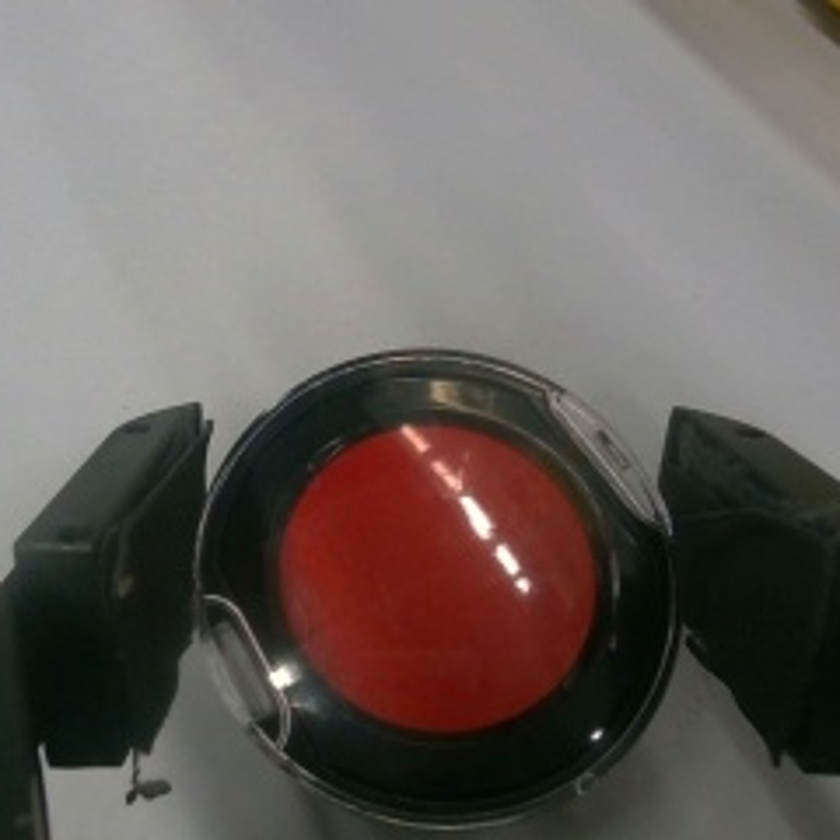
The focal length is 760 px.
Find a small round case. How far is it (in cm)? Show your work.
Pixel: (439, 586)
Edges: (197, 588), (670, 588)
Span in the image = 670 - 197 = 473 px
Actual span ~ 4.9 cm
Distance from the camera = focal length * actual span / span in the image = 760 * 4.9 / 473 = 7.9 cm
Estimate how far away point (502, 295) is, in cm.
15.1
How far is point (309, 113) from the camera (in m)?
0.175
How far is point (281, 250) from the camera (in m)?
0.157
